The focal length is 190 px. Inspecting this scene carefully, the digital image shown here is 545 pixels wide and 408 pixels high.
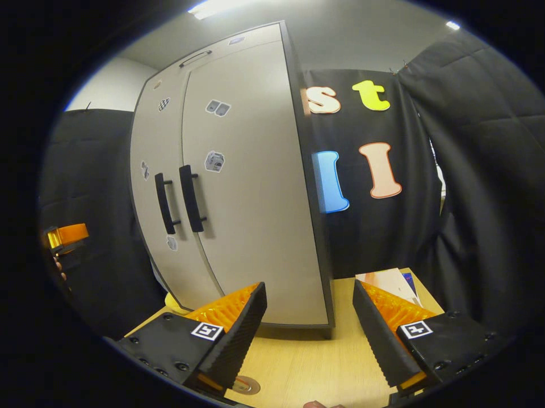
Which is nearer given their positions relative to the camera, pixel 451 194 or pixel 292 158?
pixel 292 158

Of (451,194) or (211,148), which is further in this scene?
(451,194)

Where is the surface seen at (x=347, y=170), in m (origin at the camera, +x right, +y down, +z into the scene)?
(0.345, -0.183, 0.774)

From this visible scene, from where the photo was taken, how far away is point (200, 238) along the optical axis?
374 mm

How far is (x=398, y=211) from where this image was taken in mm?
743

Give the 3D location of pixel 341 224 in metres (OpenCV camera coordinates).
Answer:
(0.320, 0.108, 0.793)

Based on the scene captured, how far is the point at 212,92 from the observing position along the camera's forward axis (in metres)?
0.306

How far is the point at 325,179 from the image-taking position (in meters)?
0.730

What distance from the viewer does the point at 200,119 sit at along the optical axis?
12.71 inches

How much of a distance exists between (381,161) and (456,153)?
391mm

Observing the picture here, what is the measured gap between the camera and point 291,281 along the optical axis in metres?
0.338

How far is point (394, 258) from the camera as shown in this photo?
2.531 feet

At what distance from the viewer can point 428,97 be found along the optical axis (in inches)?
18.79

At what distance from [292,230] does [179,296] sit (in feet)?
1.632

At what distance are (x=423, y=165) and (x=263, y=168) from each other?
878 millimetres

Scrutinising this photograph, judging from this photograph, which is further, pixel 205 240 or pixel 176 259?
pixel 176 259

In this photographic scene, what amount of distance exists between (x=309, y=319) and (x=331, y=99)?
3.481 ft

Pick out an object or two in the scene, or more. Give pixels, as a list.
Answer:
- round coaster (245, 386)
